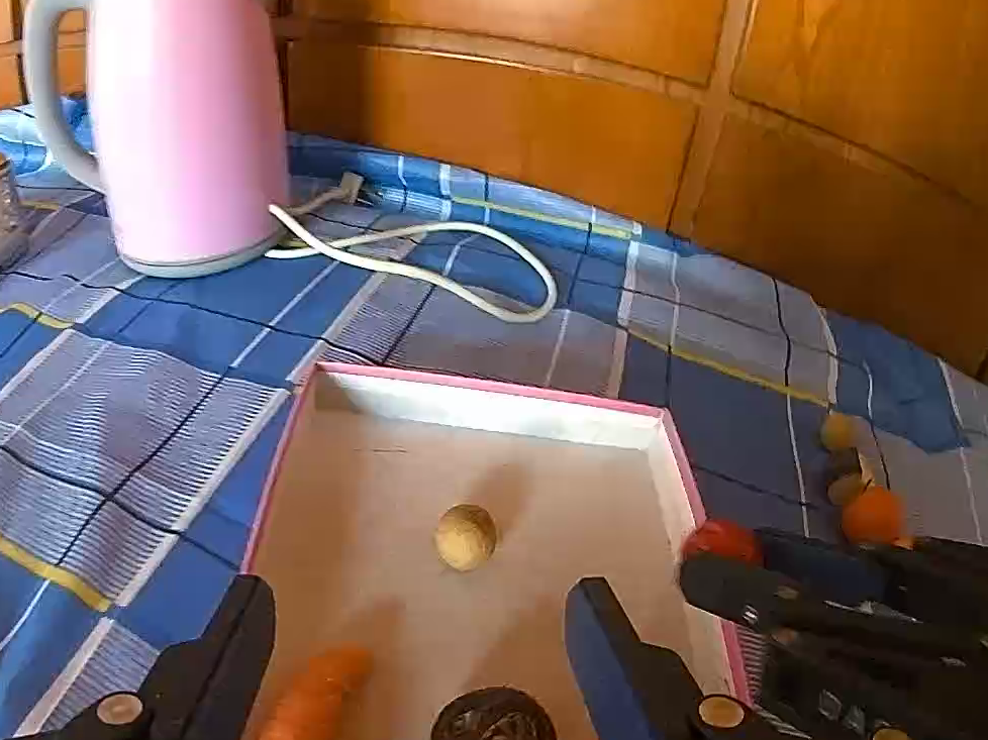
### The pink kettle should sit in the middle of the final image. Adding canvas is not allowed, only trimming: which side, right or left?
Right.

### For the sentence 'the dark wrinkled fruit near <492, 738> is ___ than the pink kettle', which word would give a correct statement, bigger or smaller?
Smaller.

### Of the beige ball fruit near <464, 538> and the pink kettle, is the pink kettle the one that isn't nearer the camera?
Yes.

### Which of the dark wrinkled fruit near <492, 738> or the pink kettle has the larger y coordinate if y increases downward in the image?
The dark wrinkled fruit.

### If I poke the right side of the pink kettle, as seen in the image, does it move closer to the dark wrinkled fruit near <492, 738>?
No.

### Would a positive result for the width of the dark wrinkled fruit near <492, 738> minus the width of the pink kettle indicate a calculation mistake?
Yes.

